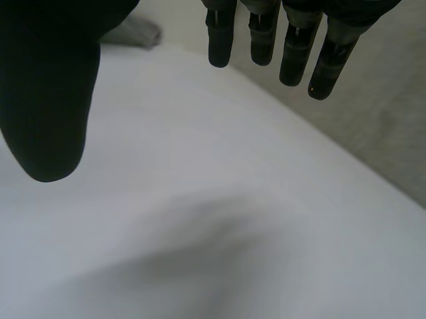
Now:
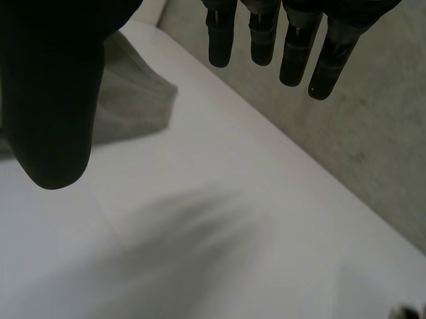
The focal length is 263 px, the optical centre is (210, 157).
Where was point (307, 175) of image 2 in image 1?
[395, 210]
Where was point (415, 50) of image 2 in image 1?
out of view
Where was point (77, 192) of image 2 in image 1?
[170, 240]
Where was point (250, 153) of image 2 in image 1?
[330, 186]
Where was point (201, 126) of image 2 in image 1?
[275, 158]
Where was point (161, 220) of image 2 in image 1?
[254, 271]
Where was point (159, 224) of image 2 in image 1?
[253, 276]
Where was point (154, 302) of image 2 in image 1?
out of view
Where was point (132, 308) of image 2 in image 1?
out of view
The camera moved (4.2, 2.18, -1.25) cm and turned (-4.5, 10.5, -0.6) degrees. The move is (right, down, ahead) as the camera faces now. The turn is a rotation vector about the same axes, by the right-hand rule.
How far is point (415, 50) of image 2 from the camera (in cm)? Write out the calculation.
Match in image 1: out of view, so can't triangulate
Depth: about 50.5 cm
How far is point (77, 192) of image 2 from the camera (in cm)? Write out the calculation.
Match in image 1: (170, 240)
Lens distortion: small
With the camera's turn undone = (170, 240) rotated by (4.5, -10.5, 0.6) degrees = (119, 220)
Parallax in x = 119 - 77 = 42 px
Pixels from centre = 119 - 210 = -91 px
Depth = (focal length * move right - pixels from centre * move ahead) / parallax = (263 * 4.2 - (-91) * (-1.25)) / 42 = (1104.6 - 113.75) / 42 = 990.85 / 42 = 23.6 cm
